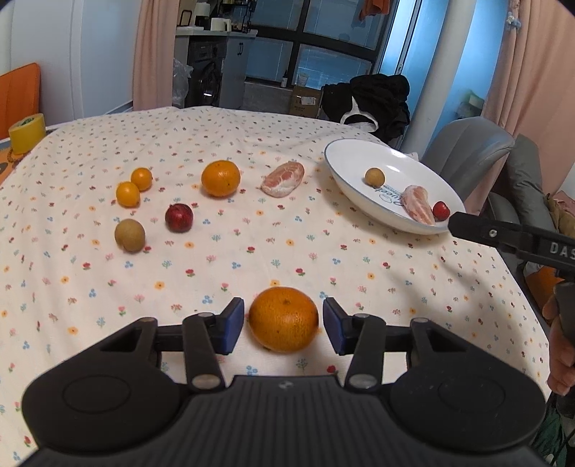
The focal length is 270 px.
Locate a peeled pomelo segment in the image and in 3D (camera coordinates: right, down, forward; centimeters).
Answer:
[283, 179], at (-0.2, -6.7, 28.7)

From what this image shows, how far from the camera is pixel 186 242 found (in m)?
0.22

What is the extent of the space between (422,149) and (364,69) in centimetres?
168.1

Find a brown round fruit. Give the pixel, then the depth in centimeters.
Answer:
[129,235], 18.7 centimeters

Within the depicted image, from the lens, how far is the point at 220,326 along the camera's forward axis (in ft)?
0.35

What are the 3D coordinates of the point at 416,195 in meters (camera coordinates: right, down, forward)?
(0.171, -0.058, 0.317)

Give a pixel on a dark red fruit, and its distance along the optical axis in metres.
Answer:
[179, 217], 0.217 metres

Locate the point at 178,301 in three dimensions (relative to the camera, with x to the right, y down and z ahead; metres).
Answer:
(-0.076, 0.043, 0.177)

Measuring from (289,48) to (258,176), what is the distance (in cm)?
268.3

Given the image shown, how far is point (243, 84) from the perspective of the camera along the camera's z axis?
2389 millimetres

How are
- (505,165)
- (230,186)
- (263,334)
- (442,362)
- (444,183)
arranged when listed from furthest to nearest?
(505,165) → (444,183) → (230,186) → (263,334) → (442,362)

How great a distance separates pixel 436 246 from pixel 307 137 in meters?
0.29

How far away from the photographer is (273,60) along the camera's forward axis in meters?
2.34

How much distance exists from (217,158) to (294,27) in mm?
2687

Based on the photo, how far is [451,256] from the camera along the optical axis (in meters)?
0.28

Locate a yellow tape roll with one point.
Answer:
[27, 132]

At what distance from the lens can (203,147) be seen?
13.69 inches

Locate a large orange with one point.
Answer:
[284,319]

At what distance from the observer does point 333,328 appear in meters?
0.12

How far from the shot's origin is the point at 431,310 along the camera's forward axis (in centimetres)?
21.6

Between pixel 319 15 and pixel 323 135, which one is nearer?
pixel 323 135

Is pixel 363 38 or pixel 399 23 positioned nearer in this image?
pixel 399 23
